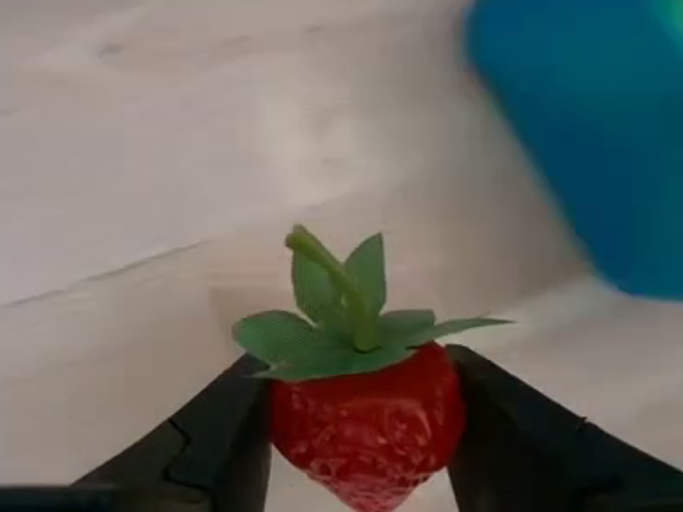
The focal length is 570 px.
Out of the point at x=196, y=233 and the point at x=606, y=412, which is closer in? Of the point at x=196, y=233 and the point at x=606, y=412, the lower depth value goes to the point at x=196, y=233.
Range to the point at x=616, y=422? Along the camera's viewing axis, the point at x=616, y=422 is 179 mm out.
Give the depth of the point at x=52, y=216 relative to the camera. Seen from the camera, the point at x=52, y=216 lies at a depth of 137 mm.
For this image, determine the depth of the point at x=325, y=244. The distance between the camera and the point at x=325, y=244 comes out to 157 mm.
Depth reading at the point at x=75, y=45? Seen from the camera, the point at x=75, y=45 lies at a depth of 143 mm.
